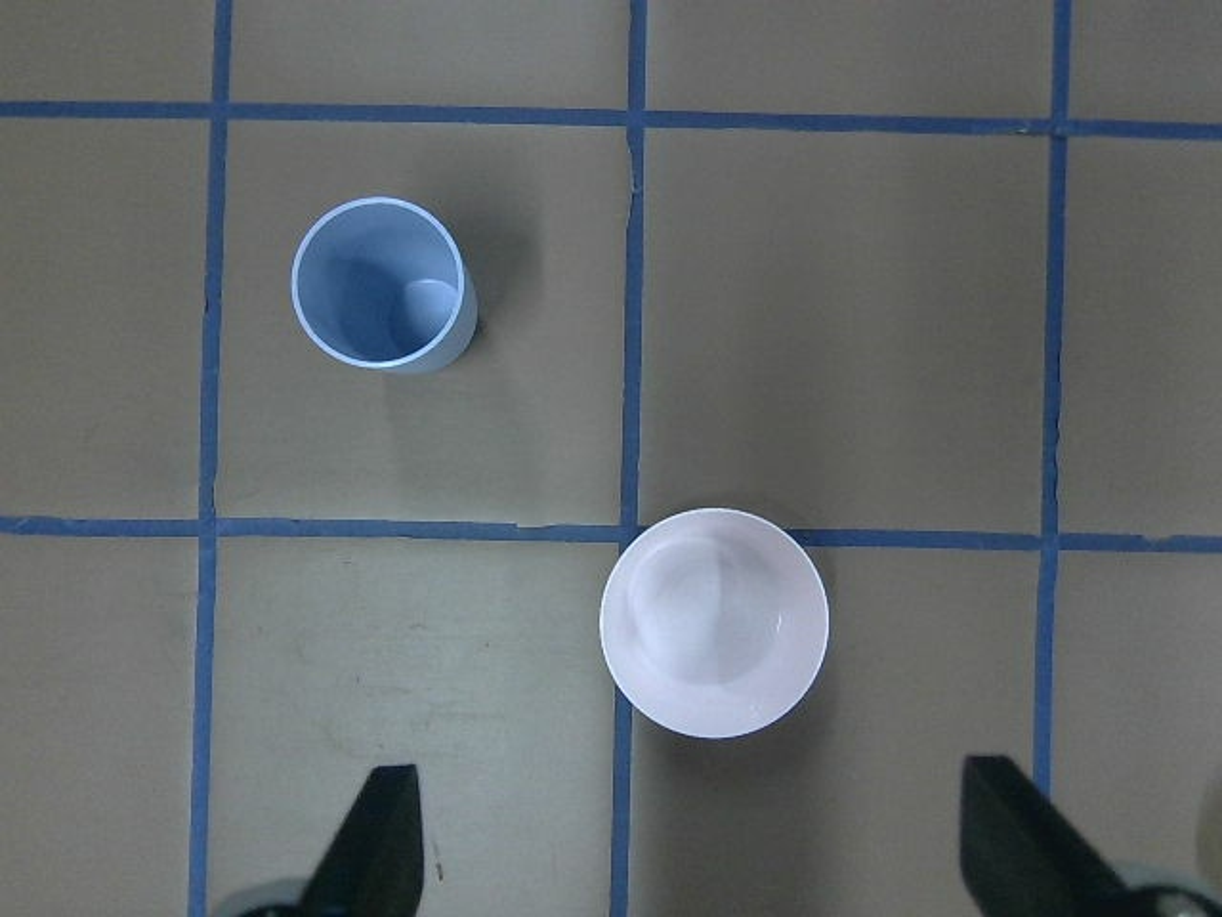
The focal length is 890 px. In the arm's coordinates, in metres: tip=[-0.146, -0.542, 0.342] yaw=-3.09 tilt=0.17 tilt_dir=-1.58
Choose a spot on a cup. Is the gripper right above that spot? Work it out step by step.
Cup: pixel (384, 295)
Where the gripper would land: (638, 598)
Error right in the image ≈ -0.139 m
Error up in the image ≈ 0.173 m
Image right, in the arm's axes = (cos(yaw), sin(yaw)) = (cos(-3.09), sin(-3.09)) = (-0.999, -0.052)
Image up, in the arm's axes = (-sin(yaw), cos(yaw)) = (0.052, -0.999)
Move = error right × image right + error up × image up = -0.139 × (-0.999, -0.052) + 0.173 × (0.052, -0.999) = (0.148, -0.166) m
New position = tip + move = (-0.146, -0.542) + (0.148, -0.166) = (0.002, -0.708) m
Length of the move = √(0.148² + (-0.166)²) = 0.222 m
Lined up (within 0.02 m)? 0.222 ≥ 0.02, so no
